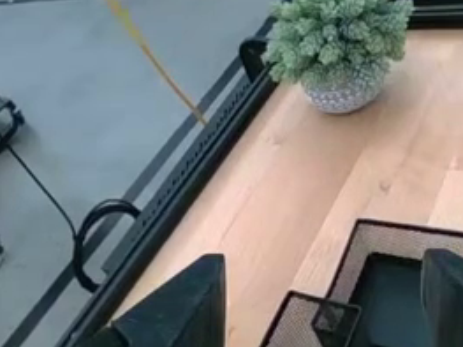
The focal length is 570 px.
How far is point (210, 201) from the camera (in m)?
0.618
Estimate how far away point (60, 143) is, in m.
2.598
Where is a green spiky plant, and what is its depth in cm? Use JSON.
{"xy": [338, 34], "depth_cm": 56.9}
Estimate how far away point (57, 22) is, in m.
3.777
